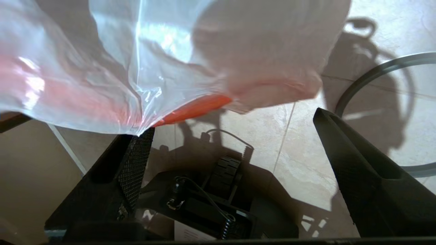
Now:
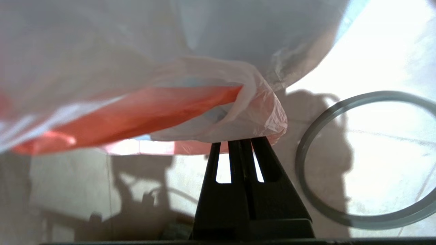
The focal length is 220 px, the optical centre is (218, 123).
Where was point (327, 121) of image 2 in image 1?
[370, 80]
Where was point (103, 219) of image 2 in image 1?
[169, 149]
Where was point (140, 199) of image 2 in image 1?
[199, 137]
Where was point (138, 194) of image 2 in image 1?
[197, 132]
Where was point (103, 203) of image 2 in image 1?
[170, 138]
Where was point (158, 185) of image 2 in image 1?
[213, 127]
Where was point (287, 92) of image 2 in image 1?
hidden
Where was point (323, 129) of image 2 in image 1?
[363, 88]
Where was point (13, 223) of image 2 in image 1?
[106, 147]
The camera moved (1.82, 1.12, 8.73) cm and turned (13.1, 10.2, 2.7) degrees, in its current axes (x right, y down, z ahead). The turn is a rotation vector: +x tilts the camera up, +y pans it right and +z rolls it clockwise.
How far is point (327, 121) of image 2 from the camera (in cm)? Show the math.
Match in image 1: (370, 80)
Lens distortion: small
With the camera's turn undone = (370, 80) rotated by (-13.1, -10.2, -2.7) degrees = (315, 127)
Parallax in x = 315 − 327 = -12 px
Pixels from centre = 315 − 218 = 97 px
Depth = (focal length × move right − pixels from centre × move ahead) ÷ parallax = (220 × 1.82 − 97 × 8.73) ÷ (-12) = (400.4 − 846.81) ÷ (-12) = -446.41 ÷ (-12) = 37.2 cm
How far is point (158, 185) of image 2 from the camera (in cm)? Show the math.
Match in image 1: (213, 127)
Lens distortion: small
With the camera's turn undone = (213, 127) rotated by (-13.1, -10.2, -2.7) degrees = (174, 180)
Parallax in x = 174 − 158 = 16 px
Pixels from centre = 174 − 218 = -44 px
Depth = (focal length × move right − pixels from centre × move ahead) ÷ parallax = (220 × 1.82 − (-44) × 8.73) ÷ 16 = (400.4 − (-384.12)) ÷ 16 = 784.52 ÷ 16 = 49.0 cm
